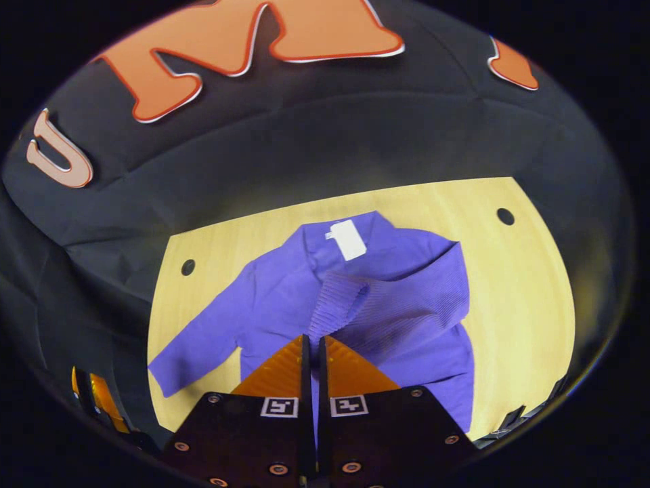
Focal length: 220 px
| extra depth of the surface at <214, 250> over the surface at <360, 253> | 9 centimetres |
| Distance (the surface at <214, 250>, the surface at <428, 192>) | 59 centimetres |
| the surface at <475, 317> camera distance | 32 centimetres |
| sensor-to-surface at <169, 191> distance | 37 centimetres |
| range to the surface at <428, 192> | 51 centimetres |
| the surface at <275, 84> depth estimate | 20 centimetres |
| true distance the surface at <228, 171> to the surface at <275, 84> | 22 centimetres |
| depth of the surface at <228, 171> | 37 centimetres |
